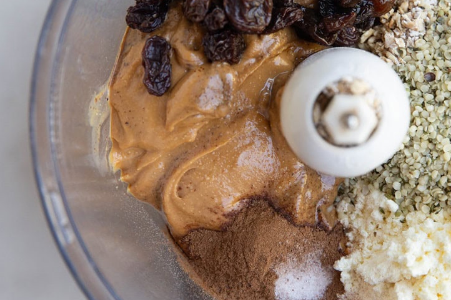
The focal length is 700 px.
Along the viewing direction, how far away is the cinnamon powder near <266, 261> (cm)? That's 21.6 cm.
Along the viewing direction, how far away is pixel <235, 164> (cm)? That's 21.2 cm.
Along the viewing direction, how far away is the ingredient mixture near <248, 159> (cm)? That's 21.3 cm.
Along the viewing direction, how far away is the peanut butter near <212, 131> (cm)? That's 21.2 cm.
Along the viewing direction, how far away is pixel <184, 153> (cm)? That's 21.3 cm.
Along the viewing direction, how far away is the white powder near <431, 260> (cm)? That's 20.9 cm.
